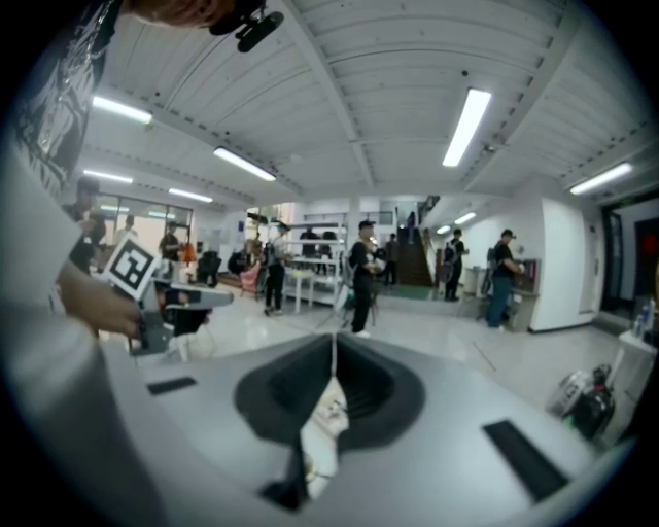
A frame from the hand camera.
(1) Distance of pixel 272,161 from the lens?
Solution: 2.53 meters
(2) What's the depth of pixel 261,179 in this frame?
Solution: 3.29 meters
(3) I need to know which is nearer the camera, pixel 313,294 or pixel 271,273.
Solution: pixel 271,273
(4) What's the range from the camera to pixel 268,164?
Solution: 2.63 meters
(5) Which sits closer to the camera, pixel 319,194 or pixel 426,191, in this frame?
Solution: pixel 426,191
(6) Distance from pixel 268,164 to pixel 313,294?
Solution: 2.98 meters
